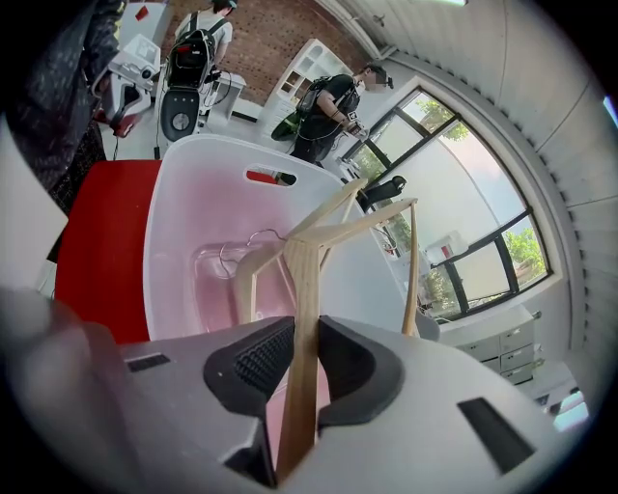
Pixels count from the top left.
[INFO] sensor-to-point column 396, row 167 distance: 7.0 feet
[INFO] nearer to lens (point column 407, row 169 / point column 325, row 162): point column 407, row 169
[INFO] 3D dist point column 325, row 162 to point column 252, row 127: 5.5 feet
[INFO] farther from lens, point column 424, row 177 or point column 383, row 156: point column 383, row 156
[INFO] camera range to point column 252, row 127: 7.4 feet
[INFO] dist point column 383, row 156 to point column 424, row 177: 2.8 feet
